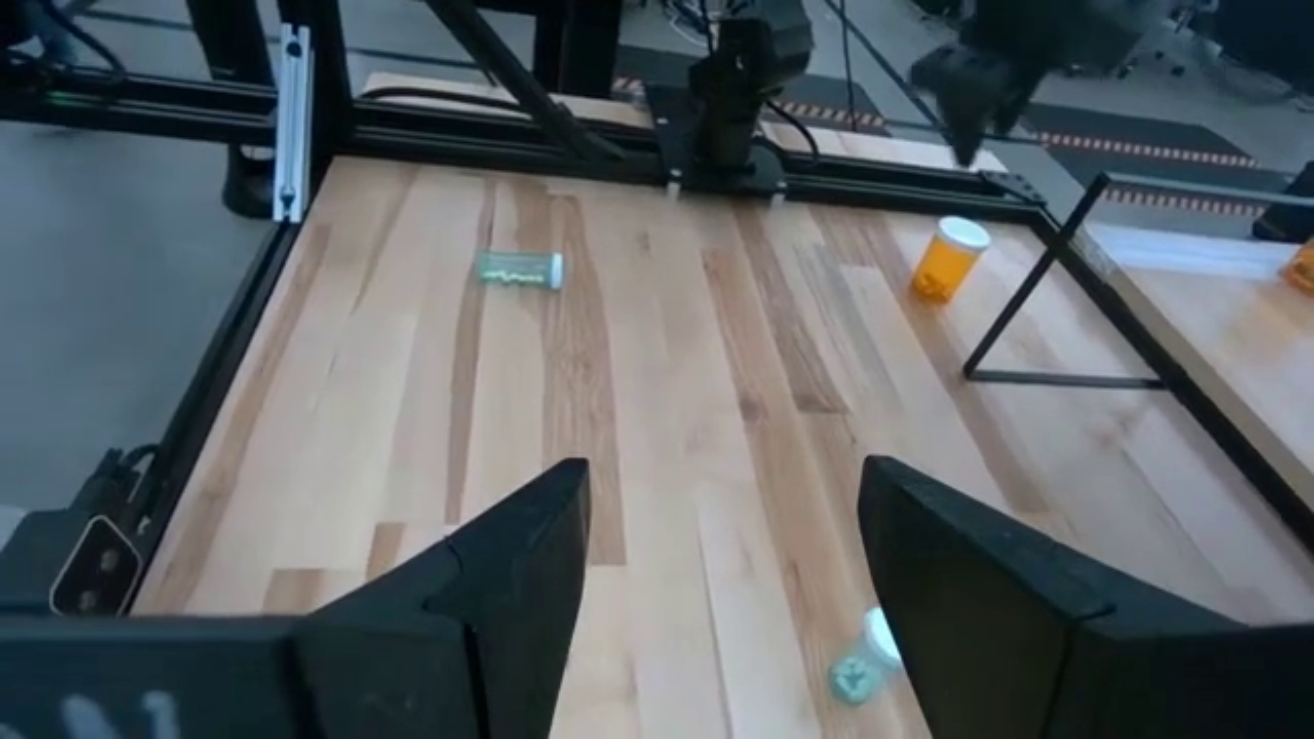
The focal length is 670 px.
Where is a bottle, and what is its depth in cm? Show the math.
Position in the image: (514, 267)
Edges: (477, 268), (563, 271)
Apparent size = sqrt((563 - 477)**2 + (271 - 268)**2) = 86 px
True size ~ 6.7 cm
Distance from the camera = focal length * true size / apparent size = 670 * 6.7 / 86 = 52.2 cm
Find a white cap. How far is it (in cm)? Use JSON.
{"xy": [965, 235], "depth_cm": 56.4}
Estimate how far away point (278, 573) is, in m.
0.326
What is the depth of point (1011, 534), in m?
0.076
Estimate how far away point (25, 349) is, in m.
1.343
